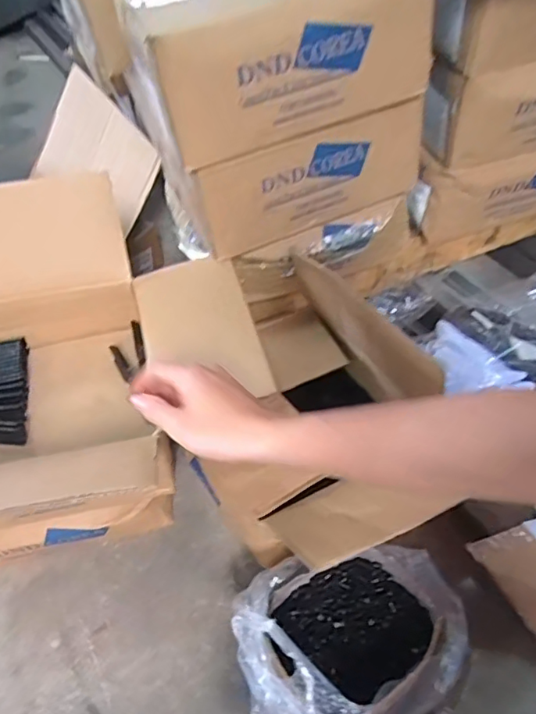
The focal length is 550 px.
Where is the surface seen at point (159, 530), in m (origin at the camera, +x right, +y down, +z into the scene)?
(-0.159, 0.255, 0.775)

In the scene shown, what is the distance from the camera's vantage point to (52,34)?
2.020m

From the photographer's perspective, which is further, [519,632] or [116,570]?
[116,570]

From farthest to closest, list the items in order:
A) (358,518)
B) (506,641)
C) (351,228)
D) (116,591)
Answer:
1. (351,228)
2. (116,591)
3. (506,641)
4. (358,518)

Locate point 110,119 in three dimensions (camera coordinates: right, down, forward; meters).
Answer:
(-0.286, -0.422, 1.071)

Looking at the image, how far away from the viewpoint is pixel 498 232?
40.00 inches

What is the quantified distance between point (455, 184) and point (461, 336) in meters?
0.228

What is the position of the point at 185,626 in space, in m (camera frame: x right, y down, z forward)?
(-0.110, 0.362, 0.694)

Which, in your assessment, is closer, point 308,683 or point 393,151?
point 308,683

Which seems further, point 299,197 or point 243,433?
point 299,197

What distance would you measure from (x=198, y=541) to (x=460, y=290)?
624 millimetres

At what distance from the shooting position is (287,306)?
2.937 ft

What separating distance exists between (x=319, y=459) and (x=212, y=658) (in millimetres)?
391

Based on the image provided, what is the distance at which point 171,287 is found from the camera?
0.753 meters

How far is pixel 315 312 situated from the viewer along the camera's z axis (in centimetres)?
87.3

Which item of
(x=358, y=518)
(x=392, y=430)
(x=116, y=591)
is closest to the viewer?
(x=392, y=430)

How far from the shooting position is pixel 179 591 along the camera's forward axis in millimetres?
718

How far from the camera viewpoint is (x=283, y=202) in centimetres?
74.9

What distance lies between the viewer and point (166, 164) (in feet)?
2.851

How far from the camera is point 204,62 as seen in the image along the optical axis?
23.67 inches

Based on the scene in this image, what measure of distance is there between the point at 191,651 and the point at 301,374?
1.338 ft

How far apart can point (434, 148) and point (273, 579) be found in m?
0.647

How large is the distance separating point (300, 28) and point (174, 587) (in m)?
0.670
